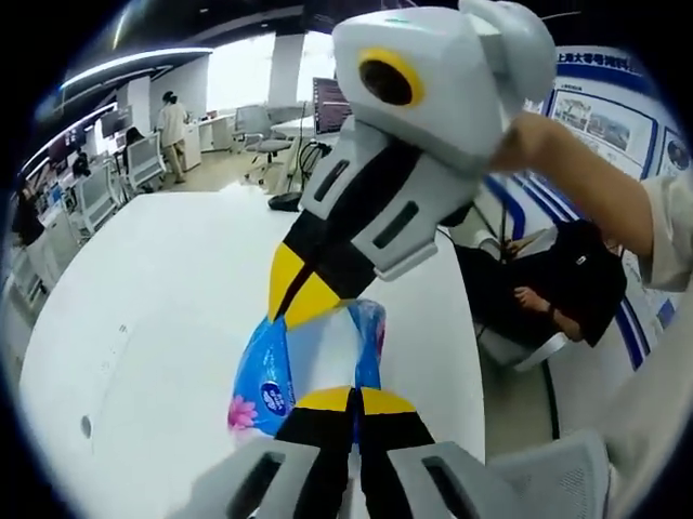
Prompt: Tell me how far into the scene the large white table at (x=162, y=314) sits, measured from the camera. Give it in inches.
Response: 10.9in

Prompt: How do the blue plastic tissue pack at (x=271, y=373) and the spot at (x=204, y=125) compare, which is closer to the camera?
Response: the blue plastic tissue pack at (x=271, y=373)

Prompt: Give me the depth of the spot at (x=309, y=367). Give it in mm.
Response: 120mm

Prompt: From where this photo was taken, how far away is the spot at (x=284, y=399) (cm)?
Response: 10.9cm

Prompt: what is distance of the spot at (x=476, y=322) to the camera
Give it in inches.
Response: 29.0in

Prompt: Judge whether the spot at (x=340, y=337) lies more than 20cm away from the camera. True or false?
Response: false

